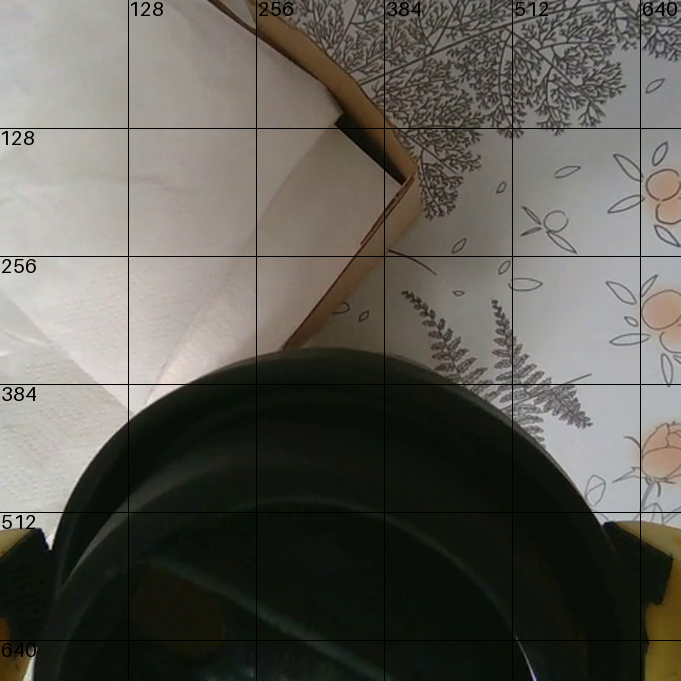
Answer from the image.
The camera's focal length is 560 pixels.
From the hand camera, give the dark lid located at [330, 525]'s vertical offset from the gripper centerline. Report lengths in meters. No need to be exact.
0.02 m up
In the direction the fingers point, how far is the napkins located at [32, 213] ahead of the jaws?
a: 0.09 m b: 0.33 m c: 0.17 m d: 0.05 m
a: 0.09 m
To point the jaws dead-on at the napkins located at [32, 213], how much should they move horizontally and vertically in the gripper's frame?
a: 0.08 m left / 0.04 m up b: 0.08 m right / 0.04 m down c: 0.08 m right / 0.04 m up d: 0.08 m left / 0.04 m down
a: 0.08 m left / 0.04 m up
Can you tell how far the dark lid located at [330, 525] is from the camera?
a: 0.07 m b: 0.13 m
a: 0.07 m
